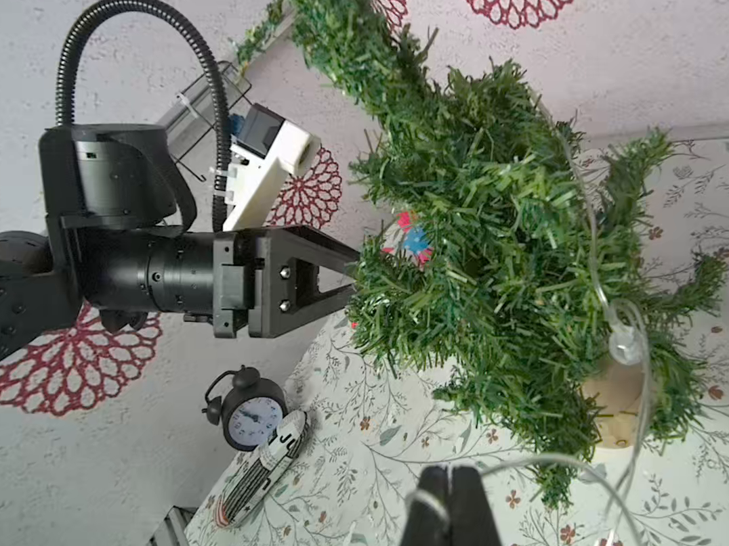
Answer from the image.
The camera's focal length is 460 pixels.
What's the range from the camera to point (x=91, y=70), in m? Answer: 0.685 metres
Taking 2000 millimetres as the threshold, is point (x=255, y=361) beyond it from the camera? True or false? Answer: false
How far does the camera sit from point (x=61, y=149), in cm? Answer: 30.5 centimetres
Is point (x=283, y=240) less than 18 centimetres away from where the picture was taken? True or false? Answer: false
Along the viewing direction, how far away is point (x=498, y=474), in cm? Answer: 43.9 centimetres
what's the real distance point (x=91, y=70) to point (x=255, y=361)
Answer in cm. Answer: 47.3 centimetres
